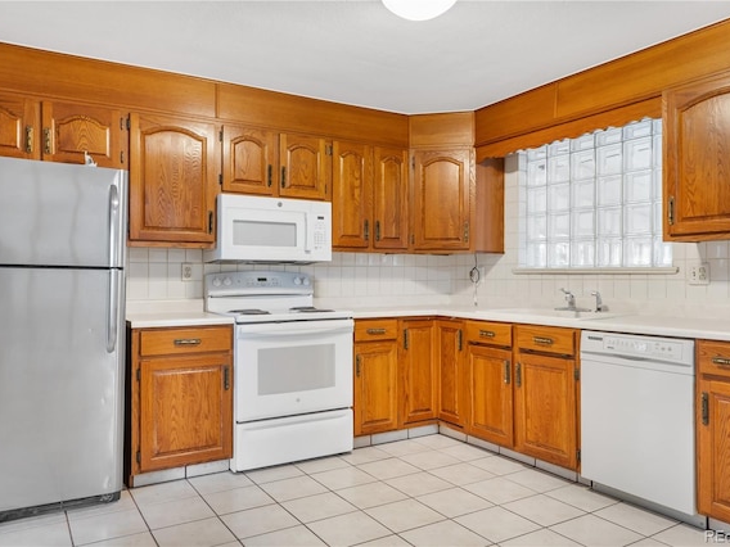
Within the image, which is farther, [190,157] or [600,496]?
[190,157]

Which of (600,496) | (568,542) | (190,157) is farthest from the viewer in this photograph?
(190,157)

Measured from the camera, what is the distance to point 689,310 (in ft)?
9.81

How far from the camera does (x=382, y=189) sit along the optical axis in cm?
402

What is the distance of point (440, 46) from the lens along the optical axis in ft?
9.49

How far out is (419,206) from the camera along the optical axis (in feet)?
13.5

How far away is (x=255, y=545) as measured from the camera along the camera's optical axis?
2.30 metres

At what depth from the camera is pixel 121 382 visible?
2747 mm

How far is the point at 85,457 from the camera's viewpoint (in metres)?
2.67

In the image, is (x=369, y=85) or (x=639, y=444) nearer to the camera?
(x=639, y=444)

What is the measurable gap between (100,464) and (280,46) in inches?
86.7

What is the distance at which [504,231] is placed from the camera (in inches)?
165

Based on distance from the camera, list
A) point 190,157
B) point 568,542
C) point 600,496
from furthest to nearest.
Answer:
point 190,157
point 600,496
point 568,542

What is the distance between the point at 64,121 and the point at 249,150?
1.00m

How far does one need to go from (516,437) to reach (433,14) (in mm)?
2271

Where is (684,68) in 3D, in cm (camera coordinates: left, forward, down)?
(-154, 274, -99)

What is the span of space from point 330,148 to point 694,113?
212 centimetres

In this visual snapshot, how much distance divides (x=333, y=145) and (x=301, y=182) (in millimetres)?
356

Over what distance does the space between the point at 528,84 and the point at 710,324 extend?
1.72 meters

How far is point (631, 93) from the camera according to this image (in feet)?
9.77

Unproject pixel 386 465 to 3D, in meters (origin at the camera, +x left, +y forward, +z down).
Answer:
(-0.12, 3.30, 1.10)

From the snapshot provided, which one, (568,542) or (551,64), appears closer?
(568,542)

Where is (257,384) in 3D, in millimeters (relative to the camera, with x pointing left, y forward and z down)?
(598, 3222, 620)
